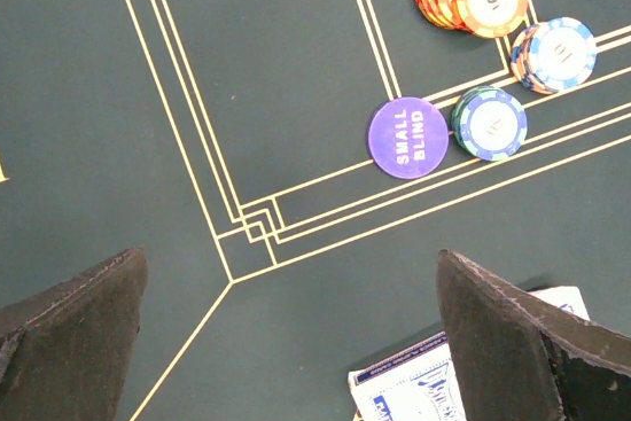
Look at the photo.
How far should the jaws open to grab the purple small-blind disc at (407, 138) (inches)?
The purple small-blind disc at (407, 138): about 1.9 inches.

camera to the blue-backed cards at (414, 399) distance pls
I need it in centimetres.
Looks like 28.1 centimetres.

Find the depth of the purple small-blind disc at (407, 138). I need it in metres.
Its depth is about 0.285 metres.

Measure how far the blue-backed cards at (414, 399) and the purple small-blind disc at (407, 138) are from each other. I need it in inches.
About 5.9 inches.

